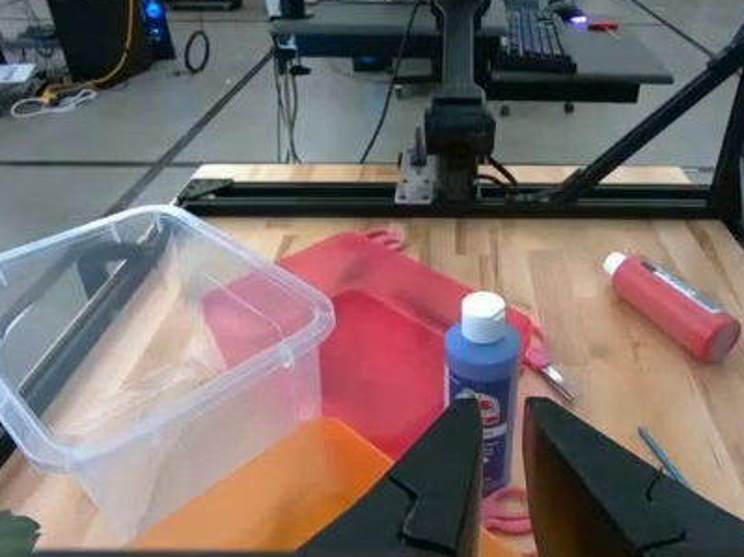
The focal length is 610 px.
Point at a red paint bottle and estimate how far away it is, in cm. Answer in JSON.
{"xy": [698, 325], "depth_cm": 56.2}
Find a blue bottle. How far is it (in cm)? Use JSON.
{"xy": [483, 339], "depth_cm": 37.5}
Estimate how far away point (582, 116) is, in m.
3.403
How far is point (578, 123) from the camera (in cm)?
332.6
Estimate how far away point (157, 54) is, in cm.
434.8
